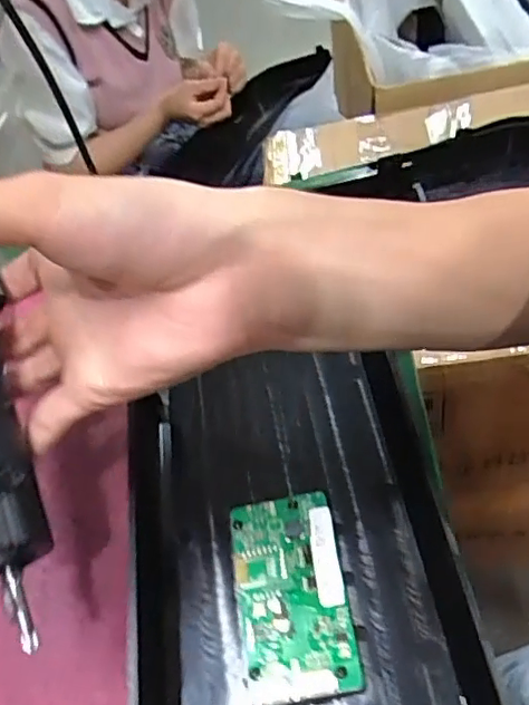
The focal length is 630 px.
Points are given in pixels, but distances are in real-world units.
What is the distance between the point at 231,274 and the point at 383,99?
0.893 meters

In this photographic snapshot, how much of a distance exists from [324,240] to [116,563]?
18.9 centimetres

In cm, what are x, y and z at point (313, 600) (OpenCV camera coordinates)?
(2.2, 11.1, 26.8)

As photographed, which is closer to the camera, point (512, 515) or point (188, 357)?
point (188, 357)

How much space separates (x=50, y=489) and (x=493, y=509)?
72.7 cm

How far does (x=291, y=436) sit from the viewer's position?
1.107ft

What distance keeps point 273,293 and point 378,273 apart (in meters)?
0.043

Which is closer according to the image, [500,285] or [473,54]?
[500,285]

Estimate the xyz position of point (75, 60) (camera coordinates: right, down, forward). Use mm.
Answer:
(-297, -450, 1094)

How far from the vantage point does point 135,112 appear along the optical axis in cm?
119.4

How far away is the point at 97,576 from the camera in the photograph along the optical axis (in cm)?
30.7

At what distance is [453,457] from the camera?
81.4 centimetres

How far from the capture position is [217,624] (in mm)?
278

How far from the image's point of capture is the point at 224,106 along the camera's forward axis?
1117 mm

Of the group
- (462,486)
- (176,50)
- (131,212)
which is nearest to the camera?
(131,212)

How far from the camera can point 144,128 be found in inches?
45.52

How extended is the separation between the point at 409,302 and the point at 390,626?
0.451 feet

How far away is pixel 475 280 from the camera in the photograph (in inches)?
10.60

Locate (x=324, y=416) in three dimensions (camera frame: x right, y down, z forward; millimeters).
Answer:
(32, 36, 341)

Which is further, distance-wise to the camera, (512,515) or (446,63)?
(446,63)

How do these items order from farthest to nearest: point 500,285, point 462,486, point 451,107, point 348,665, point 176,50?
point 176,50 → point 451,107 → point 462,486 → point 500,285 → point 348,665

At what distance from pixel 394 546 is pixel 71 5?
1054mm

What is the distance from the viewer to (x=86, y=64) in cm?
110.0
